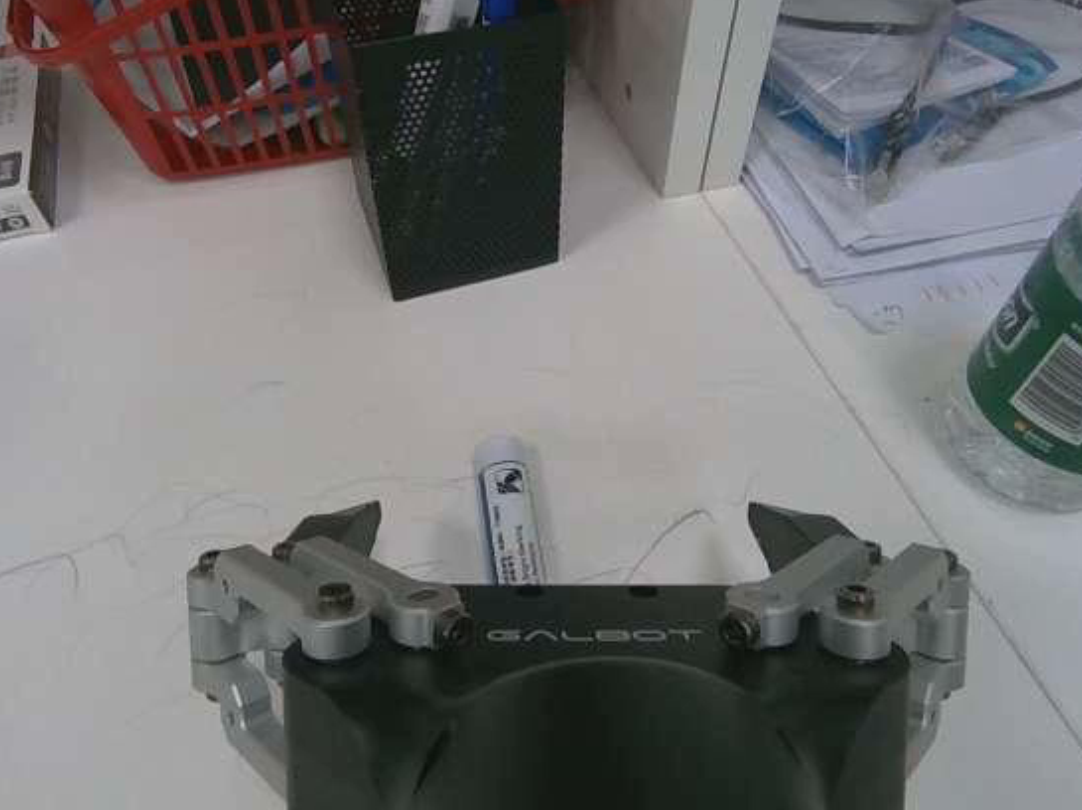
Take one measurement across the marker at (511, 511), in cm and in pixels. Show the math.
Actual span ~ 1.7 cm
Edges: (480, 515), (536, 508)
Span in the image = sqrt((536 - 480)**2 + (515 - 508)**2) = 56 px
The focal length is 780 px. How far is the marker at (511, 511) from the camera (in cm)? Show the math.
Depth = focal length * actual span / span in the image = 780 * 1.7 / 56 = 23.7 cm
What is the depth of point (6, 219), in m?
0.33
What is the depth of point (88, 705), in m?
0.21
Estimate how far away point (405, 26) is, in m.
0.31
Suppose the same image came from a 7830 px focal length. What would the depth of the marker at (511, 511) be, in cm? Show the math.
Depth = focal length * actual span / span in the image = 7830 * 1.7 / 56 = 237.7 cm
